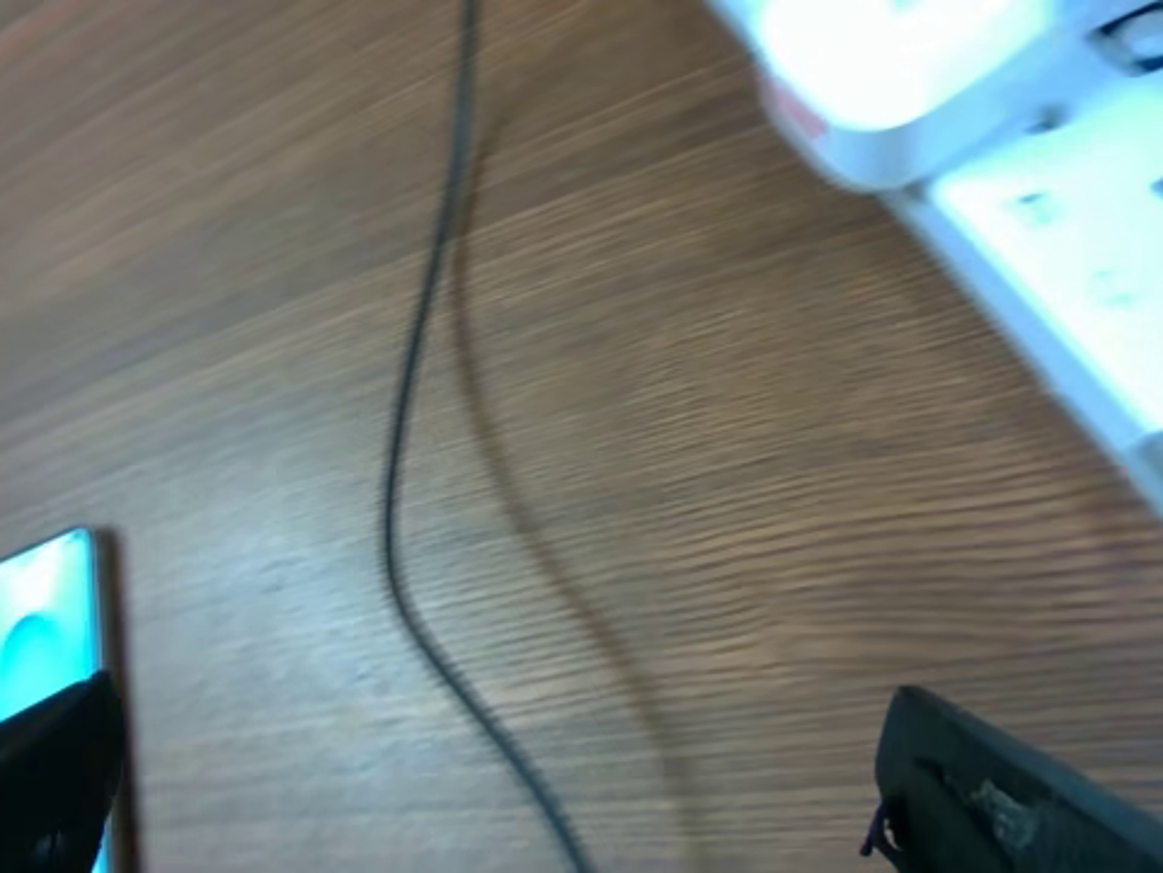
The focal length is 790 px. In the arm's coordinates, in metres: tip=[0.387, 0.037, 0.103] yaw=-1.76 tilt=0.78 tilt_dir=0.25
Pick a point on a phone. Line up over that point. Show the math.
Phone: pixel (37, 595)
Where the gripper would land: (680, 685)
Error right in the image ≈ -0.237 m
Error up in the image ≈ 0.025 m
Image right, in the arm's axes = (cos(yaw), sin(yaw)) = (cos(-1.76), sin(-1.76)) = (-0.188, -0.982)
Image up, in the arm's axes = (-sin(yaw), cos(yaw)) = (0.982, -0.188)
Move = error right · image right + error up · image up = -0.237 · (-0.188, -0.982) + 0.025 · (0.982, -0.188) = (0.069, 0.228) m
Goal = tip + move = (0.387, 0.037) + (0.069, 0.228) = (0.456, 0.265) m
Length of the move = √(0.069² + 0.228²) = 0.238 m
Lined up before moving (within 0.02 m)? 0.238 ≥ 0.02, so no
